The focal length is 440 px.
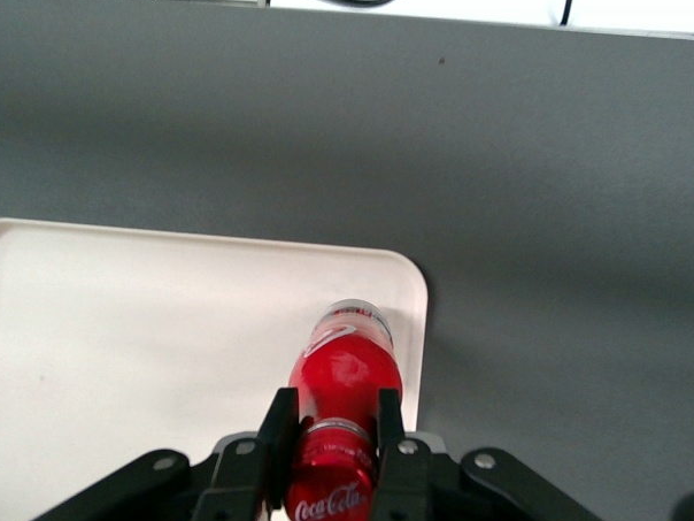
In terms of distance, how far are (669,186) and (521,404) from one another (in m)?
0.193

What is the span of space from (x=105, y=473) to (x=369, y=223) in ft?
0.947

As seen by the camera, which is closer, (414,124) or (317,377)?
(317,377)

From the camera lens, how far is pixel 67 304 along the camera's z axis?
0.364 m

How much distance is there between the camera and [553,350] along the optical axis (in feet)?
1.048

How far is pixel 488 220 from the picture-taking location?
32.9 cm

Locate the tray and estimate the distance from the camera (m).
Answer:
(137, 331), 0.356 m

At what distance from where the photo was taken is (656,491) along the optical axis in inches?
12.04

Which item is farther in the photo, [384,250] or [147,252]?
[147,252]

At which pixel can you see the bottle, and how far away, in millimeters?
(346, 370), 158 millimeters

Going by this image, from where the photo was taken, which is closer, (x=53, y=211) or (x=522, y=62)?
(x=522, y=62)

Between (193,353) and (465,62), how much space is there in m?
0.310

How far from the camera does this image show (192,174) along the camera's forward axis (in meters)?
0.358

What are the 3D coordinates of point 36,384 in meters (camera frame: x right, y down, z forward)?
(-0.253, 0.101, 0.364)

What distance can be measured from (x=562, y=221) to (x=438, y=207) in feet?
0.301

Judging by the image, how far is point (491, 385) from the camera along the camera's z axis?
32.3 centimetres

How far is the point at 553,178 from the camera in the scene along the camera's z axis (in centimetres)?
32.5

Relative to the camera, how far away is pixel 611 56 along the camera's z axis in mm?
324

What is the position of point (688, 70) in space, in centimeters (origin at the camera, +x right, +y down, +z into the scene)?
(25.2, -14.0, 31.7)
